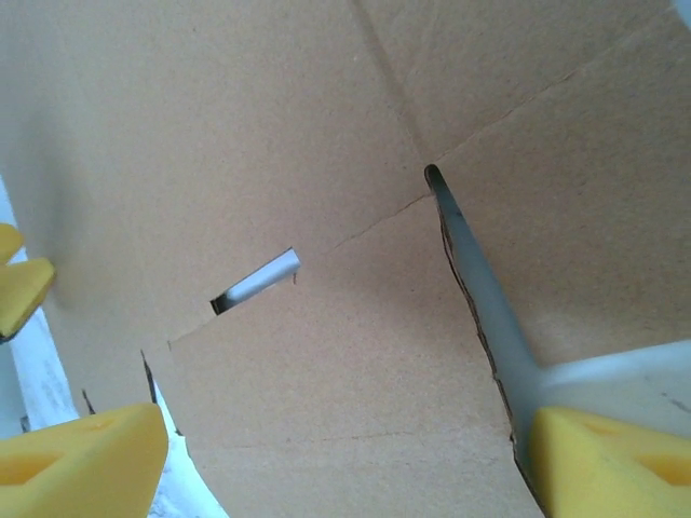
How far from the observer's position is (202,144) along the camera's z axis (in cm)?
16.3

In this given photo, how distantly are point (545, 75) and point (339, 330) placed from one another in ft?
0.28

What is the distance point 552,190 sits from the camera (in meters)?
0.08

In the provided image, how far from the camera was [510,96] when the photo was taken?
0.08 meters

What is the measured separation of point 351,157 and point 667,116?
69mm

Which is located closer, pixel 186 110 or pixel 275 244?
pixel 275 244

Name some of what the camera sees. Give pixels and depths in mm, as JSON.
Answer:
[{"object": "long cut", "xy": [475, 281], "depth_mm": 97}]

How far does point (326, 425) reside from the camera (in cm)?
14.3

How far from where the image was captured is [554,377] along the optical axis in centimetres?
8.9

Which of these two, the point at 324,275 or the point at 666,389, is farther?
the point at 324,275

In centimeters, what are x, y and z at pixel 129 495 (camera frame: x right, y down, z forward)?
(-4.0, 4.4, 7.9)

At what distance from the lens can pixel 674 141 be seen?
0.07 m

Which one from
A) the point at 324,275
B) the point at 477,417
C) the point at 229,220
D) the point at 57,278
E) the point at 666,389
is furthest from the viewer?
the point at 57,278

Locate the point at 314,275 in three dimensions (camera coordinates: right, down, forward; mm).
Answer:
(-10, 4, 134)

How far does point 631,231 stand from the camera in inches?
2.94

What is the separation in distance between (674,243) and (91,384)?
1.279 feet

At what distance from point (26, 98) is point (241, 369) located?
0.961 feet

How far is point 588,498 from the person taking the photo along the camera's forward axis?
7.1 centimetres
